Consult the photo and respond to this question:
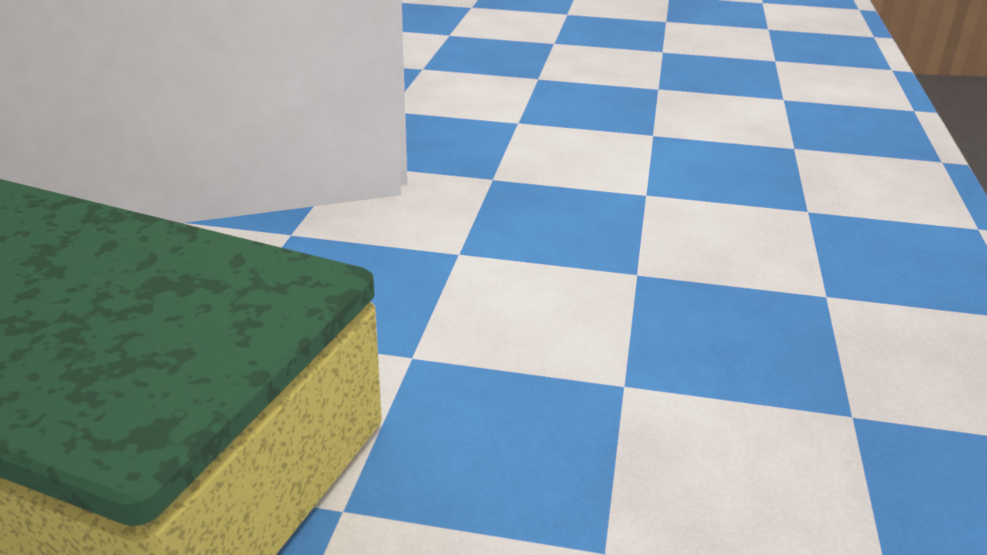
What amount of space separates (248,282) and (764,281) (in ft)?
0.45

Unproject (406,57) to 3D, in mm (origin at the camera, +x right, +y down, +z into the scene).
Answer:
(-37, -94, 390)

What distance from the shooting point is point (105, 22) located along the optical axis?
0.748ft

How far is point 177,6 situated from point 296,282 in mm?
106

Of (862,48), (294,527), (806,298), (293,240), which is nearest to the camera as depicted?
(294,527)

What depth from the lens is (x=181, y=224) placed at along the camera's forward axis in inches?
7.20

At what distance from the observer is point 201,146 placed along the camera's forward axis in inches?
9.90

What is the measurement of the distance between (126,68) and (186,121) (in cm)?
2.0

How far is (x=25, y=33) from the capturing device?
22.4 centimetres

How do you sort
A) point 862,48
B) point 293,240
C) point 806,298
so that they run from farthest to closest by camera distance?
point 862,48 > point 293,240 > point 806,298

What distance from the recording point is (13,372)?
14.1cm

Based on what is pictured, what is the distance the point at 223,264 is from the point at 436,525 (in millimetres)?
62

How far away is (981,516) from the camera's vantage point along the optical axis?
17.0 centimetres

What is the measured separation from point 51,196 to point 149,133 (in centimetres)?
5.7

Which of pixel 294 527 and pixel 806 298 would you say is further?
pixel 806 298

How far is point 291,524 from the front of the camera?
0.524 ft

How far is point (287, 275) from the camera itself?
0.17 meters

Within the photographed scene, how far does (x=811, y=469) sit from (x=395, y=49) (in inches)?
6.09

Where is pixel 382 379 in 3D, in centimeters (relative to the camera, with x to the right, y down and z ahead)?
(-2.4, 2.2, 20.2)

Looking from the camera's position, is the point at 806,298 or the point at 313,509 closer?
the point at 313,509

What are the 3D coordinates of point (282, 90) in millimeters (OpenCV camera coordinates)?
(-58, -51, 251)

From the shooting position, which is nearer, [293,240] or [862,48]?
[293,240]

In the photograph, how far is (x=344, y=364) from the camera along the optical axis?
0.17 metres
